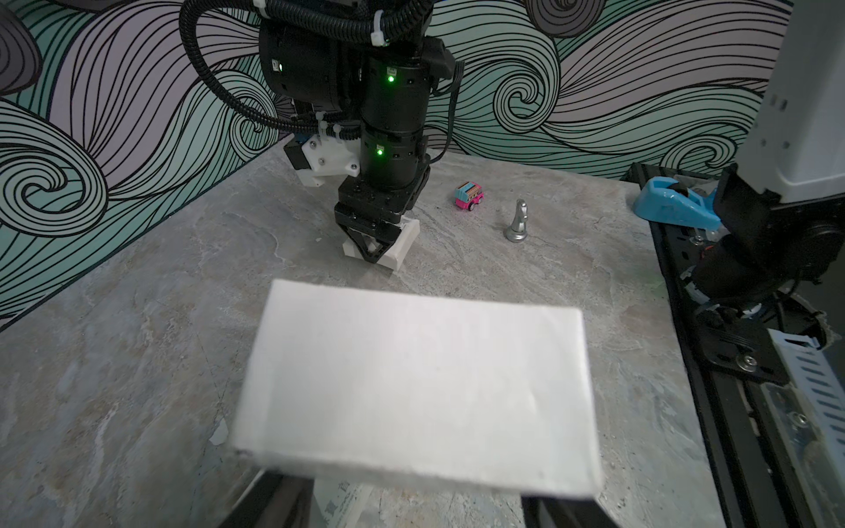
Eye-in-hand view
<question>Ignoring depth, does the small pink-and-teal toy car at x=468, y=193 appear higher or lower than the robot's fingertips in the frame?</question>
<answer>Higher.</answer>
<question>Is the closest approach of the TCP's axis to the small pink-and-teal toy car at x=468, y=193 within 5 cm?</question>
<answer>No.</answer>
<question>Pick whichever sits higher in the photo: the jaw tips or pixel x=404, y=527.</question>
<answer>The jaw tips.</answer>
